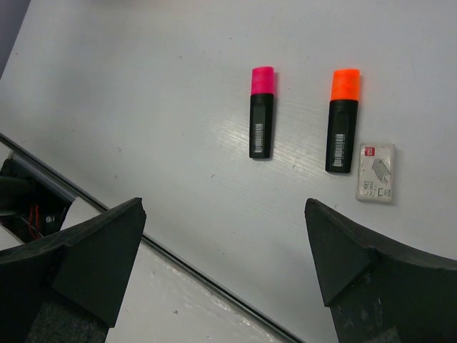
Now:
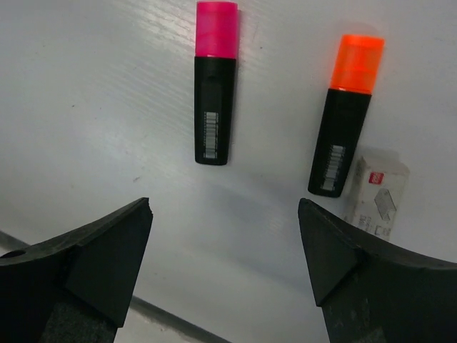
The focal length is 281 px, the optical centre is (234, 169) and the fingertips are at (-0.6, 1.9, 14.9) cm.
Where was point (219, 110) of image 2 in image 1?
[263, 122]
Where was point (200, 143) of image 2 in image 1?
[252, 143]
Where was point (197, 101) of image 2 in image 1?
[251, 119]
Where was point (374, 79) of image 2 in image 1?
[358, 92]
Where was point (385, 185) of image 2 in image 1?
[378, 156]
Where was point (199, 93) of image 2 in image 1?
[252, 114]
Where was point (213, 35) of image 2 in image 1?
[260, 83]
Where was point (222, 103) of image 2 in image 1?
[265, 117]
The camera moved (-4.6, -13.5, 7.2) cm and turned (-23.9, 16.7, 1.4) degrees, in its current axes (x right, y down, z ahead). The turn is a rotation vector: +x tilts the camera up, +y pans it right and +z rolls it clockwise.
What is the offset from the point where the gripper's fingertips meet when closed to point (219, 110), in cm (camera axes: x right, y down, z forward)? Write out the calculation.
Match in image 1: (263, 122)
Lens distortion: small
Corrected for the turn = (263, 122) rotated by (23.9, -16.7, -1.4) degrees = (174, -19)
Disparity in y = -19 - 110 = -129 px
Pixels from centre = -19 - 169 = -188 px
Depth = (focal length × move down - pixels from centre × move ahead) / disparity = (281 × (-13.5) - (-188) × 7.2) / (-129) = (-3793.5 - (-1353.6)) / (-129) = -2439.9 / (-129) = 18.9 cm
Right of the camera = (x - centre x) × depth / focal length = (219 - 234) × 18.9 / 281 = -1.0 cm
Down from the camera = (y - centre y) × depth / focal length = (110 - 169) × 18.9 / 281 = -4.0 cm
Offset = (right, down, depth) - fingertips = (-1.0, -4.0, 18.9) - (-0.6, 1.9, 14.9) = (-0.4, -5.9, 4.0) cm
Between the fingers? no
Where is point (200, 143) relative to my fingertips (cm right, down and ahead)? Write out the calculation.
Match in image 1: (252, 143)
Lens distortion: small
Corrected for the turn = (252, 143) rotated by (23.9, -16.7, -1.4) degrees = (162, 9)
Disparity in y = 9 - 143 = -134 px
Pixels from centre = 9 - 169 = -160 px
Depth = (focal length × move down - pixels from centre × move ahead) / disparity = (281 × (-13.5) - (-160) × 7.2) / (-134) = (-3793.5 - (-1152)) / (-134) = -2641.5 / (-134) = 19.7 cm
Right of the camera = (x - centre x) × depth / focal length = (200 - 234) × 19.7 / 281 = -2.4 cm
Down from the camera = (y - centre y) × depth / focal length = (143 - 169) × 19.7 / 281 = -1.8 cm
Offset = (right, down, depth) - fingertips = (-2.4, -1.8, 19.7) - (-0.6, 1.9, 14.9) = (-1.8, -3.7, 4.8) cm
Between the fingers? no
